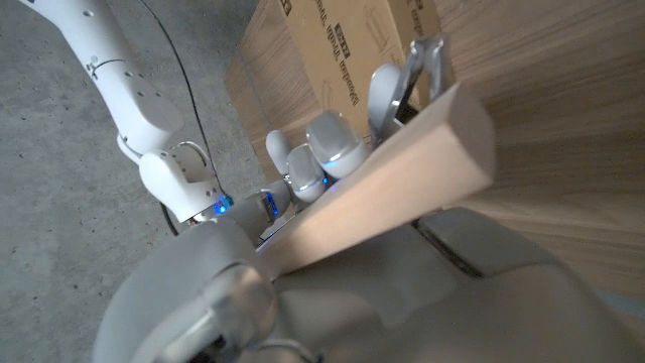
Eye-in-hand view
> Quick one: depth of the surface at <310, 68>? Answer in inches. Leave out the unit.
11.6
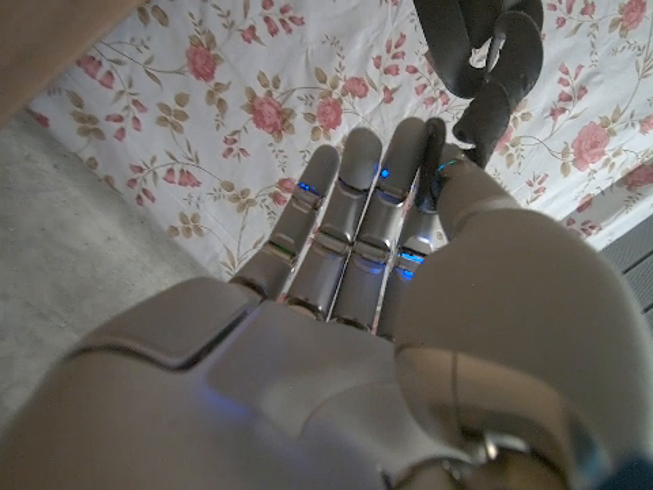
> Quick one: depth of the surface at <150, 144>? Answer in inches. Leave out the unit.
22.4
